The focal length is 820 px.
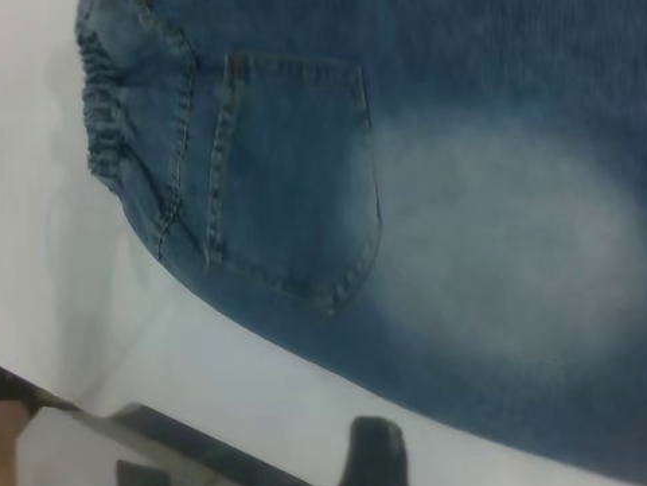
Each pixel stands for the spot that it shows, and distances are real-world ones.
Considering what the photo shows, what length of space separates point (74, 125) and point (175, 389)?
22.5cm

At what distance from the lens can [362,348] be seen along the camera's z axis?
1.232 feet

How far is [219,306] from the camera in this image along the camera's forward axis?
45.4 cm

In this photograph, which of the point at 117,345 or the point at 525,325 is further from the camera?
the point at 117,345

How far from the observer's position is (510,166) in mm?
313

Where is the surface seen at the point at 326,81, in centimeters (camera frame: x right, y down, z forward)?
(0.1, -7.6, 38.4)

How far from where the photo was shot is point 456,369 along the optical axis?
0.336 meters

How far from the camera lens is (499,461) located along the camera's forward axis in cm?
34.1

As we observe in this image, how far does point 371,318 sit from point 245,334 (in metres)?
0.117

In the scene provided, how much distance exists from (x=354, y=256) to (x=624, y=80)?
141mm

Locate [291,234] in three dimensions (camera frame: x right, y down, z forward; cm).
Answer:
(-1.6, -0.4, 40.9)

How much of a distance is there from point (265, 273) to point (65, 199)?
10.52 inches

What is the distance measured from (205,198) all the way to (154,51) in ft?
0.292

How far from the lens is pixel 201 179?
46.1 centimetres

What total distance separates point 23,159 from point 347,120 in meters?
0.401

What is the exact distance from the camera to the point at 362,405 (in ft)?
1.302

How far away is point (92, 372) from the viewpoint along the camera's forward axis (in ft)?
1.957

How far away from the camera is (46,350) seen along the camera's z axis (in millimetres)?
654

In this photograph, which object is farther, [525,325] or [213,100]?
[213,100]

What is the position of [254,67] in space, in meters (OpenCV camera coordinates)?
(-0.035, -0.089, 0.418)
